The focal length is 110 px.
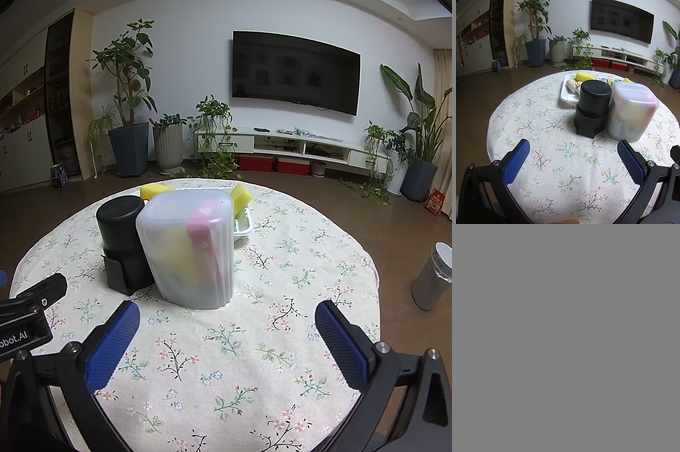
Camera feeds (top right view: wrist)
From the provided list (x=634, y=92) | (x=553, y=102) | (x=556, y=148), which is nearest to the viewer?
(x=634, y=92)

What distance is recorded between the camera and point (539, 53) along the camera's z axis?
168.6cm

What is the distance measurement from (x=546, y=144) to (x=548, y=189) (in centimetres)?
10.6

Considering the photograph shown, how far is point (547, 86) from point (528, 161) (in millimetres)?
316

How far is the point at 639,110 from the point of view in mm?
174

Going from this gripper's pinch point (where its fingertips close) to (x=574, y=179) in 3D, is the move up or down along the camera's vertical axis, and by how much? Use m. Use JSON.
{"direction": "down", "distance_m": 0.101}

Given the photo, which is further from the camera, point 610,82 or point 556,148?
point 610,82

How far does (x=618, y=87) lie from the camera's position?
0.206m

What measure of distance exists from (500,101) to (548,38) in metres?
1.301

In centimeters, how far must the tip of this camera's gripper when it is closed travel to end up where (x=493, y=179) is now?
10.2

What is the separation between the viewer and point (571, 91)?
1.281 feet

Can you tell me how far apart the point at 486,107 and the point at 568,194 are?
144.4cm

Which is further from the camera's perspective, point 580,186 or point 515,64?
point 515,64

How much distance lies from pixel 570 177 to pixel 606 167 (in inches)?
3.15

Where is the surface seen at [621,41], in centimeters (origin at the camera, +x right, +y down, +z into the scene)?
(105.0, -142.6, 158.9)

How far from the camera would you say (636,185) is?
0.152m

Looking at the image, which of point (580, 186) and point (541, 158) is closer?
point (580, 186)

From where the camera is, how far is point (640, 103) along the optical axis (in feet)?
0.551

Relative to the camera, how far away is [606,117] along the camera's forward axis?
0.235 m

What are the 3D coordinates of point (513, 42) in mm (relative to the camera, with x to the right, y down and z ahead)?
(-1165, -1434, 1673)

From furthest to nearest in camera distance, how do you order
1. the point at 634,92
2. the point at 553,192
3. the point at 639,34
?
the point at 639,34, the point at 634,92, the point at 553,192

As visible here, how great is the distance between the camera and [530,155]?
21.6cm

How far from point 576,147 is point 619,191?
141 millimetres

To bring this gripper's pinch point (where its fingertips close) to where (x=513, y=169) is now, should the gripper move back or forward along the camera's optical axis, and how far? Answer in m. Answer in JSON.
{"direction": "back", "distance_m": 0.061}

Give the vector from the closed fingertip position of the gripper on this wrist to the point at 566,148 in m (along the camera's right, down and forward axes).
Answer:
(-0.009, 0.050, 0.103)

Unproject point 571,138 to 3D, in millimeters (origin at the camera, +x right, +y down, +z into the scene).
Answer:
(8, 64, 254)

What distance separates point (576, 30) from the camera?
57.70 inches
